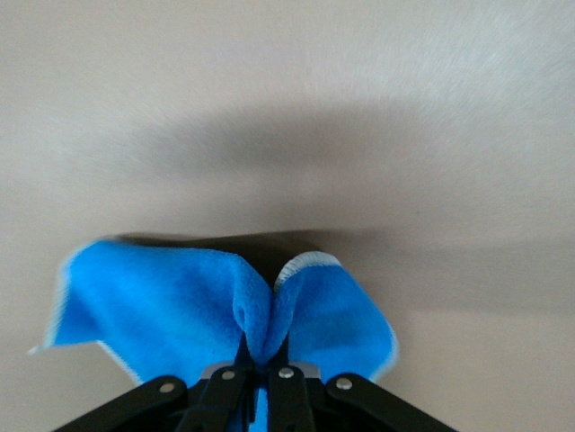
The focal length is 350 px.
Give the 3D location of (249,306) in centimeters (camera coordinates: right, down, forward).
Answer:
(-1.7, 3.7, 14.5)

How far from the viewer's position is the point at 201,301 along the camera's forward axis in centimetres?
18.6

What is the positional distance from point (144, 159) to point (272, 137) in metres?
0.077

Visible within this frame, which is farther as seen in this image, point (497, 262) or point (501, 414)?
point (501, 414)

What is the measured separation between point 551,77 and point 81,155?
0.242 m

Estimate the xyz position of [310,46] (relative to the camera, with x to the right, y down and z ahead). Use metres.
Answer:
(0.010, -0.079, 0.160)

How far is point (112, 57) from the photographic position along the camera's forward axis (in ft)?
0.600

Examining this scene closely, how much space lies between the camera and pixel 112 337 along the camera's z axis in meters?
0.217

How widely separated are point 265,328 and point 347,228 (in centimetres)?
7.1

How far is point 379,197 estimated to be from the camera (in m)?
0.174

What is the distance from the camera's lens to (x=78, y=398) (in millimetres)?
274

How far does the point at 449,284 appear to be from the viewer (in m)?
0.179

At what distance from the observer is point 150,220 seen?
0.209 m

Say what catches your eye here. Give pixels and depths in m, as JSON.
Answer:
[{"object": "blue cloth", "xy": [162, 306], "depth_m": 0.191}]

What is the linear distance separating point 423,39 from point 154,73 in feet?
0.435

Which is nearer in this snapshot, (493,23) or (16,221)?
(493,23)

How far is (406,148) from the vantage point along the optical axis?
0.539 feet

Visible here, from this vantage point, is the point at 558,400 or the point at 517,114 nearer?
the point at 517,114
